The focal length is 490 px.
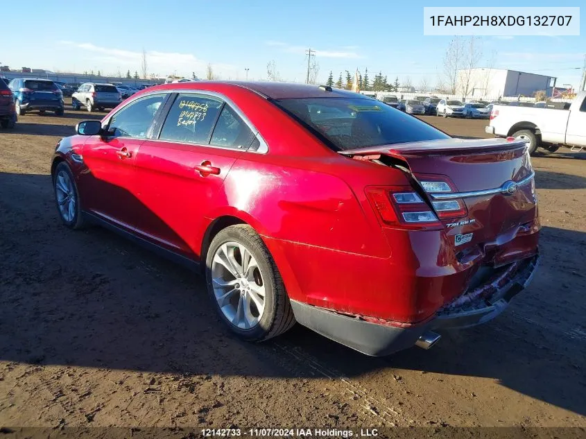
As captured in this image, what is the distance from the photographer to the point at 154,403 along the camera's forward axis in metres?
2.62

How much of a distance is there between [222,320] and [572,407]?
2.18 m

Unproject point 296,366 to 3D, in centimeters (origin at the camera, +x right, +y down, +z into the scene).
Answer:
(2, 90, 300)

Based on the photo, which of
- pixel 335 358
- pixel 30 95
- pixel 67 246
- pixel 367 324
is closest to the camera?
pixel 367 324

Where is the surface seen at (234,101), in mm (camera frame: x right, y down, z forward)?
(-423, -847, 3506)

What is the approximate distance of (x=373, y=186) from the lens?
2.49 metres

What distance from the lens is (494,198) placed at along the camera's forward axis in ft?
9.14

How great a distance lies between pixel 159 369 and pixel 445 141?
2.36m

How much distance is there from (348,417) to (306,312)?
61 centimetres

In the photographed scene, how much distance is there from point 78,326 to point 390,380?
2.12 metres

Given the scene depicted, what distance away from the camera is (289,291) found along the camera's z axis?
114 inches

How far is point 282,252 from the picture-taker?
2861 mm

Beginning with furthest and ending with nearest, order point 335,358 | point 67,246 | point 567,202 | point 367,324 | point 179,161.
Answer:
point 567,202 > point 67,246 > point 179,161 > point 335,358 > point 367,324

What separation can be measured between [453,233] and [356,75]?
2158 centimetres

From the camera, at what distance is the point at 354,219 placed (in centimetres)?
252

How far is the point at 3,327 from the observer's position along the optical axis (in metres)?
3.31

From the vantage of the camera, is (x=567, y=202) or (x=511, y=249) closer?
(x=511, y=249)

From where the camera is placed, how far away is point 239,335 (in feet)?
10.7

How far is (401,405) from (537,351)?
45.9 inches

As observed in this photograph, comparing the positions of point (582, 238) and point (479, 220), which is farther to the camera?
point (582, 238)

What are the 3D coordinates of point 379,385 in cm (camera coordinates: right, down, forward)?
(50, 97, 283)

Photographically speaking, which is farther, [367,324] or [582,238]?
[582,238]

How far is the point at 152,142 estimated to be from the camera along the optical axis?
4102 mm
